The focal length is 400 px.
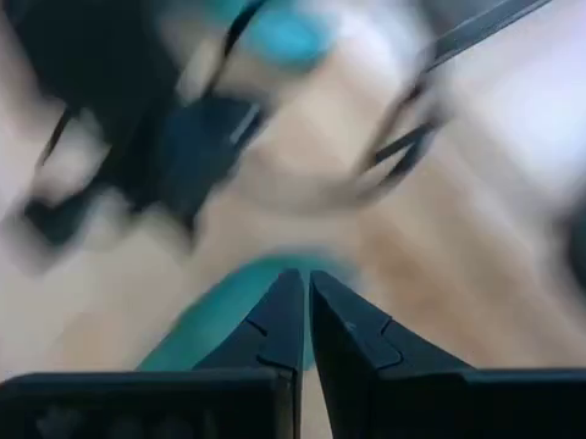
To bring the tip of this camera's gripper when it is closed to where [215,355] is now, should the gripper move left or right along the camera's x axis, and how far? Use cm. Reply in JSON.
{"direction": "left", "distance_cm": 1.8}

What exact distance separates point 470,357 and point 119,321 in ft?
1.029

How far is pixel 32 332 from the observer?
1.102 ft

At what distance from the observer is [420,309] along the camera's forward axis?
0.370 meters

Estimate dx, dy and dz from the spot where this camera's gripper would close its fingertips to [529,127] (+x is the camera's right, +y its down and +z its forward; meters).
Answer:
(0.151, -0.080, 0.160)

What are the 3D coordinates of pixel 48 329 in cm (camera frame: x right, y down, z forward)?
(-21.4, 9.7, 33.7)

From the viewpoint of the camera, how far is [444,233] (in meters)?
0.396

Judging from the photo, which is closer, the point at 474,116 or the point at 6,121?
the point at 474,116

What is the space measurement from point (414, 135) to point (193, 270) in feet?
0.881

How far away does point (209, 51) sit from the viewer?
1.463ft

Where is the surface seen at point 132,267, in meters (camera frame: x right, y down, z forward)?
(-0.148, 0.045, 0.361)

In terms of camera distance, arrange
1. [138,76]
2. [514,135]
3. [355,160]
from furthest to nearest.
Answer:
[355,160] > [514,135] > [138,76]

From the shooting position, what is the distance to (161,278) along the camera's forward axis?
0.360 m

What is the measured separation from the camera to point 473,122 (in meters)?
0.270

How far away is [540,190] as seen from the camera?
25.4 cm

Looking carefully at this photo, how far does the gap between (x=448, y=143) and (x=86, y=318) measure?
1.306 ft

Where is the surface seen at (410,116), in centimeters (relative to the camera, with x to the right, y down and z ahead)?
(12.8, -11.3, 43.9)

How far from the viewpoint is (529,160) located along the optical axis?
0.857ft

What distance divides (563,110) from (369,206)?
176 millimetres

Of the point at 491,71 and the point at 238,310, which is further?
the point at 238,310

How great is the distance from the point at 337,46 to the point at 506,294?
320 mm

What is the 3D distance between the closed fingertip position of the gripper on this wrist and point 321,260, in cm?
27.0

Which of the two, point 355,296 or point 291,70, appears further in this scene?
point 291,70

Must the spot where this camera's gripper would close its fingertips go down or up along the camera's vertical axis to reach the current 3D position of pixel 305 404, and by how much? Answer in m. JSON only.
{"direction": "down", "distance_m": 0.138}

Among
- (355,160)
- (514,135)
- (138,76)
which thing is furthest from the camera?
(355,160)

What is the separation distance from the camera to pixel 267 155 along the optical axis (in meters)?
0.410

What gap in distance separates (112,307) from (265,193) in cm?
17.6
